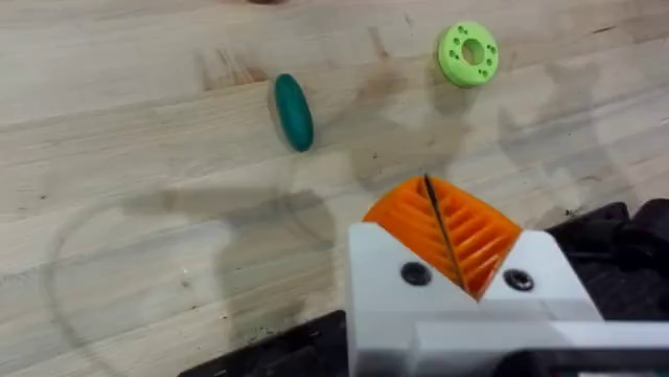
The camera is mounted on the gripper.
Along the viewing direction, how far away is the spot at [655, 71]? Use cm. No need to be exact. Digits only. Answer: 71
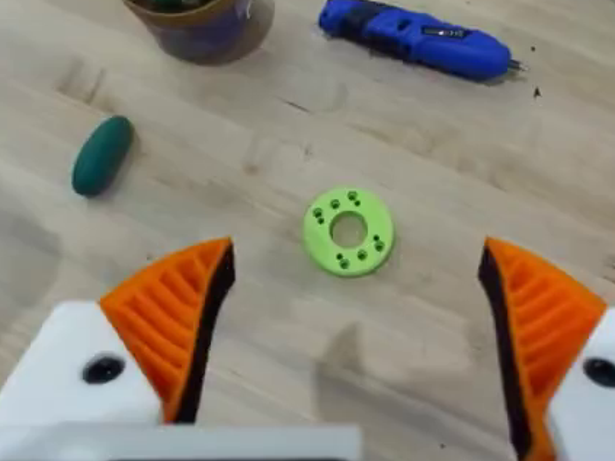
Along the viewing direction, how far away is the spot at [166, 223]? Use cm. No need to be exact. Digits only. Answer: 56
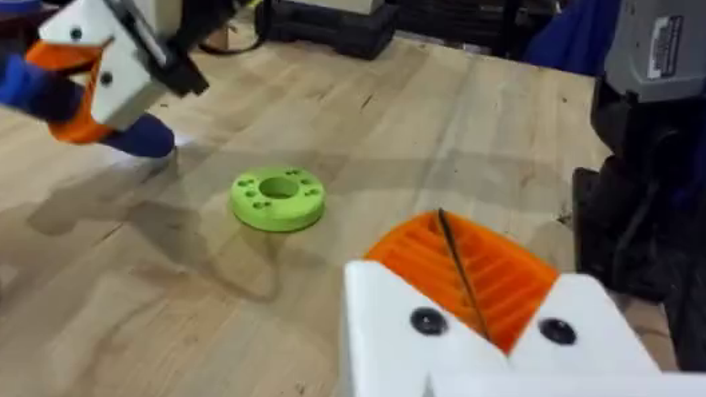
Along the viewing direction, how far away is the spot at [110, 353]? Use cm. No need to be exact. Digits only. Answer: 31
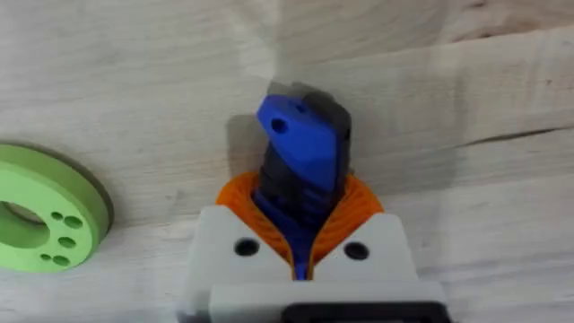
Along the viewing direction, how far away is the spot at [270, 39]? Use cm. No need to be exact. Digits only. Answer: 16
